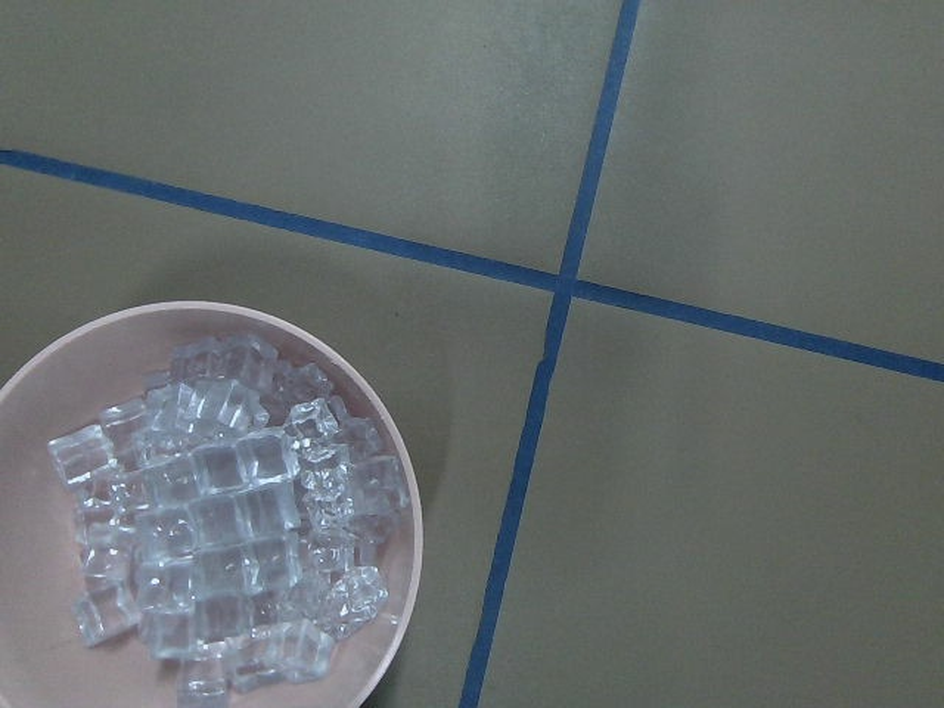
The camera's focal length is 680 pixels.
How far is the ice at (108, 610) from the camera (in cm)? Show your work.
True size ≈ 2.8 cm
Edges: (79, 624), (133, 600)
Size in pixels = √((133 - 79)² + (624 - 600)²) = 59 px
Depth = focal length × true size / size in pixels = 680 × 2.8 / 59 = 32.3 cm
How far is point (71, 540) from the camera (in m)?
0.343
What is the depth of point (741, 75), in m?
0.398
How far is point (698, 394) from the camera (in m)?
0.387
